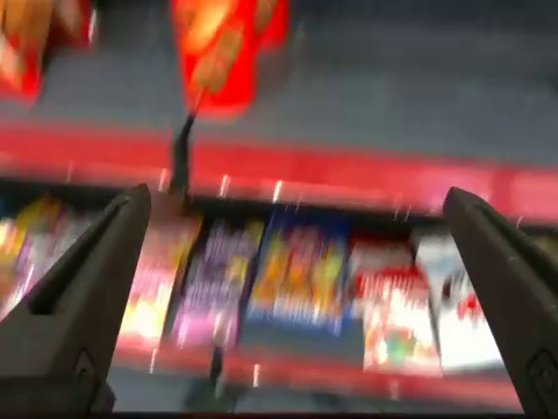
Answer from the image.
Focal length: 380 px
Which of the red shelf lip at (366, 185) and the spot at (320, 315) is at the greater distance from the camera? spot at (320, 315)
Which of the spot at (57, 127) and the spot at (341, 64) is at the greater distance from the camera? spot at (341, 64)
Which of the red chip can at (220, 52) and the spot at (59, 55) is at the greater distance from the camera? spot at (59, 55)
Which of the spot at (283, 355) and the spot at (228, 96) is at the greater distance from the camera? spot at (283, 355)
The red chip can at (220, 52) to the spot at (59, 55), how far (centimetres)? Round it. Digits only. 25
